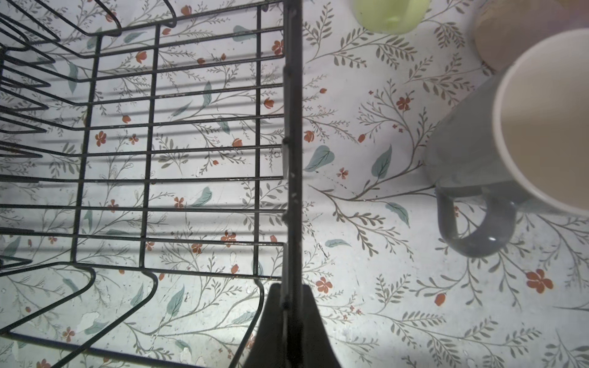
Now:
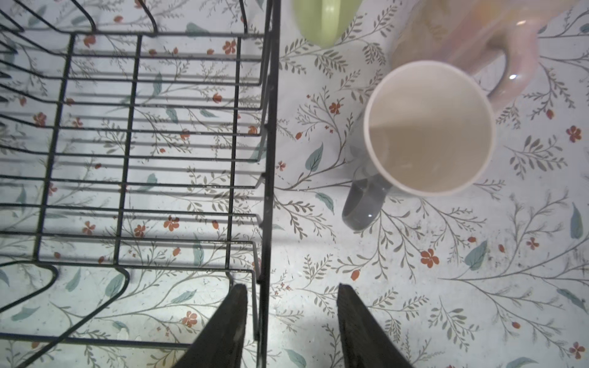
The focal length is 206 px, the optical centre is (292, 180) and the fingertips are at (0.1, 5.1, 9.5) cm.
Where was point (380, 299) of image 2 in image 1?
[475, 329]
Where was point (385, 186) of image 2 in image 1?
[515, 200]
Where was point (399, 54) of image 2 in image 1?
[483, 32]
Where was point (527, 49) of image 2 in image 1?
out of view
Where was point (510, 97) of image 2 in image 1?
out of view
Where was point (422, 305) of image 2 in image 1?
[533, 340]
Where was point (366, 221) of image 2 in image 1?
[488, 246]
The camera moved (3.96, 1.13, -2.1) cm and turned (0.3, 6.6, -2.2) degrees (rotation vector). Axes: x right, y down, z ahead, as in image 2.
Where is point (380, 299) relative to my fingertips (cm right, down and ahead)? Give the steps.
In image 1: (475, 329)
Lens distortion: small
With the camera's turn undone = (475, 329) rotated by (-0.3, -6.6, 2.2) degrees = (432, 324)
Parallax in x = 432 - 380 = 52 px
Pixels from centre = 432 - 292 = 140 px
Depth = (focal length · move right - pixels from centre · move ahead) / parallax = (206 · 3.96 - 140 · (-2.1)) / 52 = (815.76 - (-294)) / 52 = 1109.76 / 52 = 21.3 cm
Right of the camera ≈ 9.2 cm
Down from the camera ≈ 11.5 cm
Offset = (right, down, depth) - fingertips = (9.2, 11.5, 21.3) - (0.1, 5.1, 9.5) = (9.1, 6.4, 11.8) cm
Would closing now pinch that exact spot? no
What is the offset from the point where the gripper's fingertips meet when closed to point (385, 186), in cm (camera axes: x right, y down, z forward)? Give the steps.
In image 1: (515, 200)
Lens distortion: small
With the camera's turn undone = (515, 200) rotated by (-0.3, -6.6, 2.2) degrees = (468, 206)
Parallax in x = 468 - 385 = 83 px
Pixels from centre = 468 - 292 = 176 px
Depth = (focal length · move right - pixels from centre · move ahead) / parallax = (206 · 3.96 - 176 · (-2.1)) / 83 = (815.76 - (-369.6)) / 83 = 1185.36 / 83 = 14.3 cm
Right of the camera = (x - centre x) · depth / focal length = (385 - 292) · 14.3 / 206 = 6.5 cm
Down from the camera = (y - centre y) · depth / focal length = (186 - 180) · 14.3 / 206 = 0.4 cm
Offset = (right, down, depth) - fingertips = (6.5, 0.4, 14.3) - (0.1, 5.1, 9.5) = (6.4, -4.7, 4.8) cm
Would closing now pinch that exact spot? no
